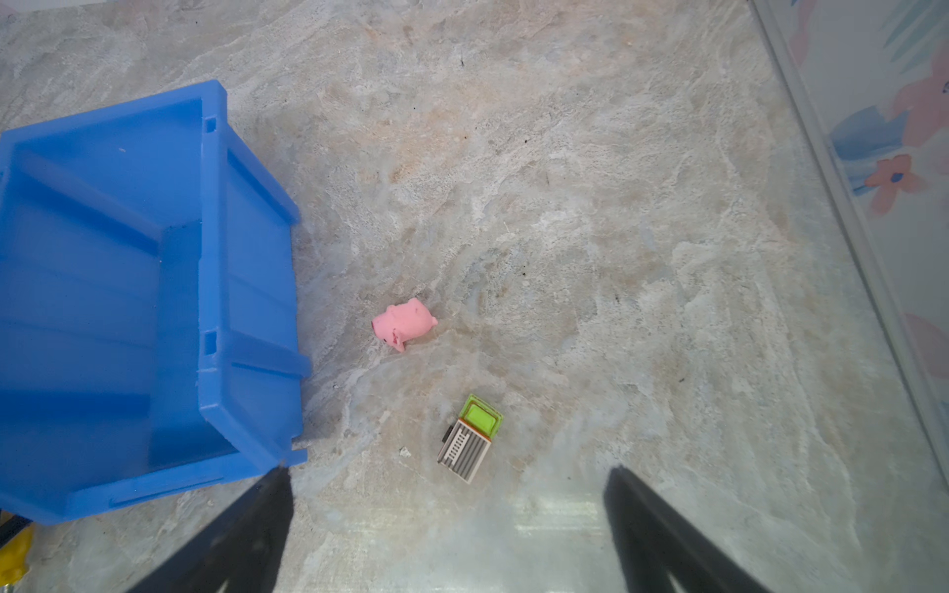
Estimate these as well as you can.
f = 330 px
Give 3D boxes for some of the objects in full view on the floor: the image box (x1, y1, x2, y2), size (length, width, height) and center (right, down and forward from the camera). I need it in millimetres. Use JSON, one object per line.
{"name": "pink pig toy", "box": [372, 298, 438, 352], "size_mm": [40, 30, 32], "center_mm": [-54, 22, 261]}

